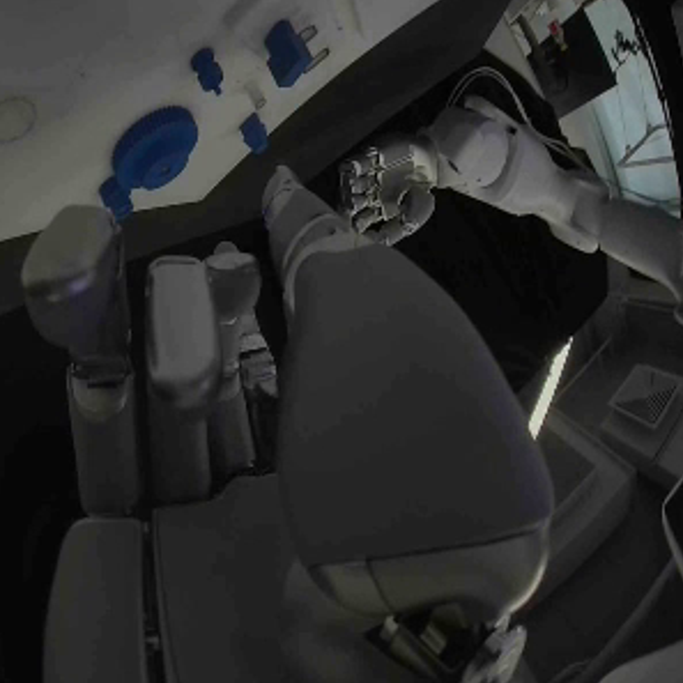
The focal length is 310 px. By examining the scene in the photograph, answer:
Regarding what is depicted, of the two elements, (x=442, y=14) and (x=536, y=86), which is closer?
(x=442, y=14)

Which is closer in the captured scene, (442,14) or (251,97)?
(251,97)

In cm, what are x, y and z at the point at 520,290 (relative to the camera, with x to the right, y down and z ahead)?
(73.2, -14.4, 114.8)

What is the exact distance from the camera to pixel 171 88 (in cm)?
13.0

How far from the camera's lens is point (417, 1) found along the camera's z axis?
189mm

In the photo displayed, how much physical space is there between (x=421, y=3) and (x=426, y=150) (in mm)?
167

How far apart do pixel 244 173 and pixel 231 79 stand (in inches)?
7.25

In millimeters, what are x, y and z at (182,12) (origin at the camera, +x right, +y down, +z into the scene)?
(-68, -114, 91)

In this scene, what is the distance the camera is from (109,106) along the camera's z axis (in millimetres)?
107

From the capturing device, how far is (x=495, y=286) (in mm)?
1093

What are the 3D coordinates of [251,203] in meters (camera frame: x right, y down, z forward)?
(-0.147, -0.181, 0.474)

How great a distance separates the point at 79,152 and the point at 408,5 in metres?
0.255

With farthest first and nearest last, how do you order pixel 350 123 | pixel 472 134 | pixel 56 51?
1. pixel 350 123
2. pixel 472 134
3. pixel 56 51

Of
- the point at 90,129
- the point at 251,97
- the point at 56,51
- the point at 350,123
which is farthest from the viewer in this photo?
the point at 350,123

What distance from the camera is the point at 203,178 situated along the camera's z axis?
26.2 cm

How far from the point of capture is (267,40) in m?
0.135

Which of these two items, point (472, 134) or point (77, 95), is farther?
point (472, 134)

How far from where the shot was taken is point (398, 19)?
0.206 metres

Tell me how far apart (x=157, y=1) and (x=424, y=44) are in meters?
0.339

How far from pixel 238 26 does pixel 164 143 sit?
75 mm

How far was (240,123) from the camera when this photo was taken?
0.718ft

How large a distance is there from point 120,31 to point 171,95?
6.1 centimetres

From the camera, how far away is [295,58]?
0.134 m
